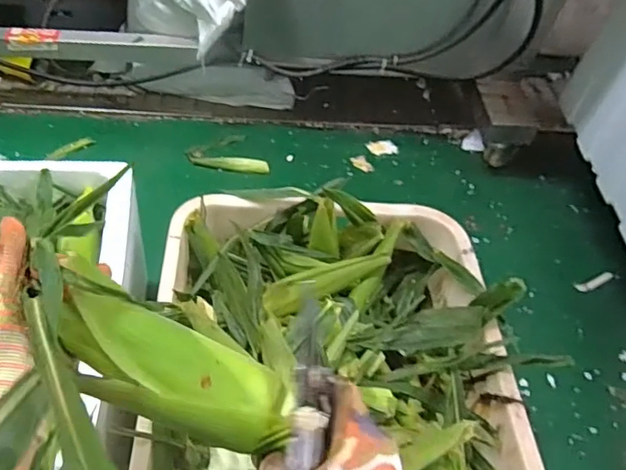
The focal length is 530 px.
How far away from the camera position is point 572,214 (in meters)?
1.332

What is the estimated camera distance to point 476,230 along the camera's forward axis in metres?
1.252

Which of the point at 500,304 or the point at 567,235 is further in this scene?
the point at 567,235

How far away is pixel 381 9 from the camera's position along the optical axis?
3.993ft

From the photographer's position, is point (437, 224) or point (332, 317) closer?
point (332, 317)

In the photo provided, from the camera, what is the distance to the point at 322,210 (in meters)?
0.797

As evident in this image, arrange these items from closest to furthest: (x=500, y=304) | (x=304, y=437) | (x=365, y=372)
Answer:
(x=304, y=437)
(x=365, y=372)
(x=500, y=304)

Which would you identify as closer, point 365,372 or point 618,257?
point 365,372

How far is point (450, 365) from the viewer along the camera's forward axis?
2.133 ft

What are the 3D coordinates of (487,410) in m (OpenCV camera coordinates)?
(0.192, 0.206, 0.667)

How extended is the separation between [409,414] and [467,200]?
0.801 m

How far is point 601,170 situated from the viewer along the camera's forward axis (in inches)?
46.36

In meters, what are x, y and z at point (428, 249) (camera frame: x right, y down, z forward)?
(0.158, 0.023, 0.837)

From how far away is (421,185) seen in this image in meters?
1.321

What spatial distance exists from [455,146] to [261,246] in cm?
77.9

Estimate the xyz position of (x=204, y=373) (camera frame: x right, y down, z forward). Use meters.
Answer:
(-0.076, 0.095, 0.346)

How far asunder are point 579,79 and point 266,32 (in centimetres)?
66.6

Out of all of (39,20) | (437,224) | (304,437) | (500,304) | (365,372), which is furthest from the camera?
(39,20)

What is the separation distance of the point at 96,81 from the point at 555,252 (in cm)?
121.8

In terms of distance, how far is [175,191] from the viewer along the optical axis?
1.210 metres

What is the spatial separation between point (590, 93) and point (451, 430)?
92.8 centimetres

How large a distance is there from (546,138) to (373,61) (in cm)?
44.3

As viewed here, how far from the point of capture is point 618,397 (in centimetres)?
105.3
